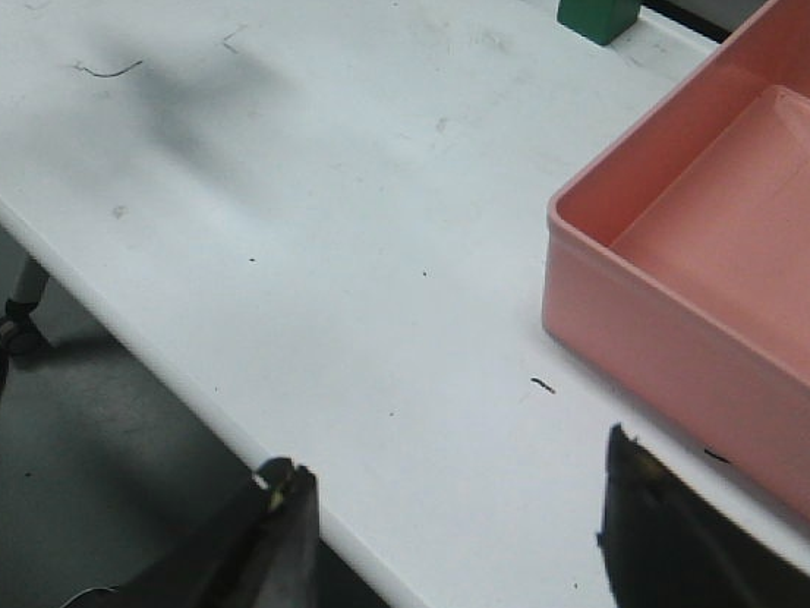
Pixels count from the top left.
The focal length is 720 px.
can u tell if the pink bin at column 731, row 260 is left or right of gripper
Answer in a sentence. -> Relative to the end effector, the pink bin at column 731, row 260 falls on the right.
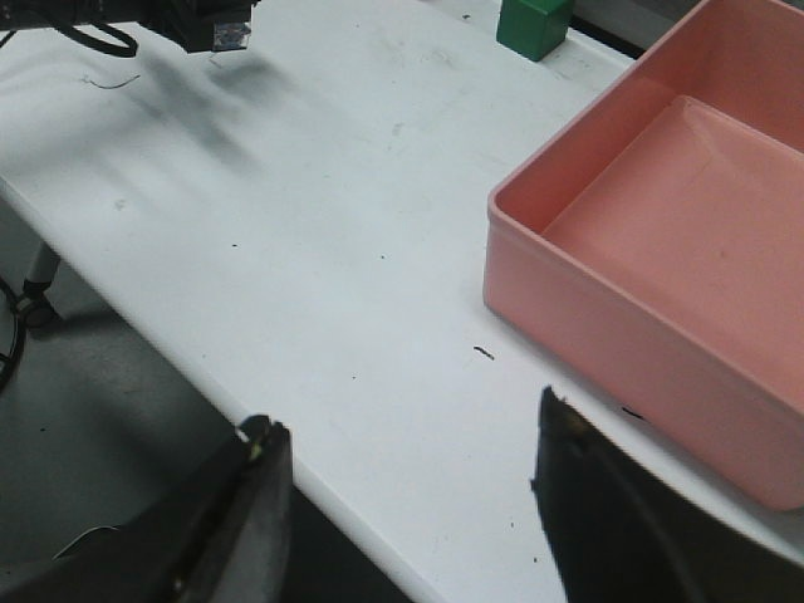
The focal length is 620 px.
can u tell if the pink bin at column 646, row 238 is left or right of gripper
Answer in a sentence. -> Relative to the end effector, the pink bin at column 646, row 238 falls on the right.
